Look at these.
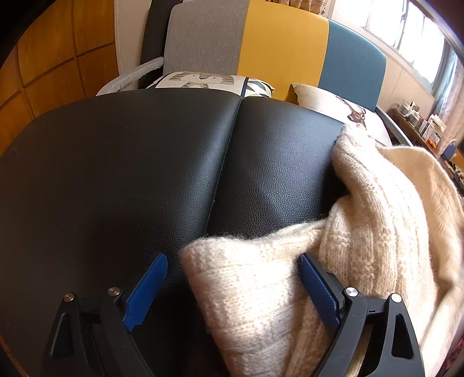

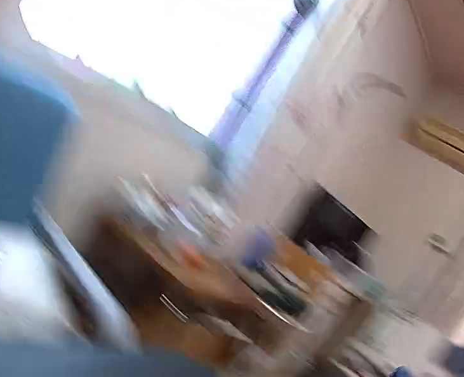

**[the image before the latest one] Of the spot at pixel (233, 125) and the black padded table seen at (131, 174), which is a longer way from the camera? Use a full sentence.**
Looking at the spot at pixel (233, 125) and the black padded table seen at (131, 174), the one further back is the spot at pixel (233, 125).

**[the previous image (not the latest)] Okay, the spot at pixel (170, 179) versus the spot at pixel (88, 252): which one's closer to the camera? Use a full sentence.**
Of the spot at pixel (170, 179) and the spot at pixel (88, 252), the one in front from the camera's view is the spot at pixel (88, 252).

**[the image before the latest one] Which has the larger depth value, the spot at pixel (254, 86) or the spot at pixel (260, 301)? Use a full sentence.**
As for the spot at pixel (254, 86) and the spot at pixel (260, 301), the farther away is the spot at pixel (254, 86).

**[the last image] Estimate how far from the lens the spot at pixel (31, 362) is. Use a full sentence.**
The depth of the spot at pixel (31, 362) is 369 millimeters.

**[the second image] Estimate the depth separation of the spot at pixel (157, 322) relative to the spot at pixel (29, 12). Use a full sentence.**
Depth-wise, the spot at pixel (157, 322) exceeds the spot at pixel (29, 12) by 284 millimeters.

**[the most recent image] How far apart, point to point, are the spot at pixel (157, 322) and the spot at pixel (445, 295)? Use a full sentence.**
The spot at pixel (157, 322) and the spot at pixel (445, 295) are 2265 millimeters apart.

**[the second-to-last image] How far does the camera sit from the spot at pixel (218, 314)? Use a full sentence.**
The z-distance from the camera to the spot at pixel (218, 314) is 78 millimeters.

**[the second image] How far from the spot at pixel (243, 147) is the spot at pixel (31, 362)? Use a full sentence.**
Between the spot at pixel (31, 362) and the spot at pixel (243, 147), the distance is 1449 millimeters.

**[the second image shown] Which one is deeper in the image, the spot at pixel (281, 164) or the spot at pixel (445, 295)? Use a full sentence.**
Of the pair the spot at pixel (445, 295) and the spot at pixel (281, 164), the one farther out is the spot at pixel (445, 295).

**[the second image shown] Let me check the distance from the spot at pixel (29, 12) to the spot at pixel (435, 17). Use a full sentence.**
The direct distance between the spot at pixel (29, 12) and the spot at pixel (435, 17) works out to 2290 millimeters.

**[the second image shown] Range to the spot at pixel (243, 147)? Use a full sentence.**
Measured from the camera, the spot at pixel (243, 147) is 1740 millimeters away.

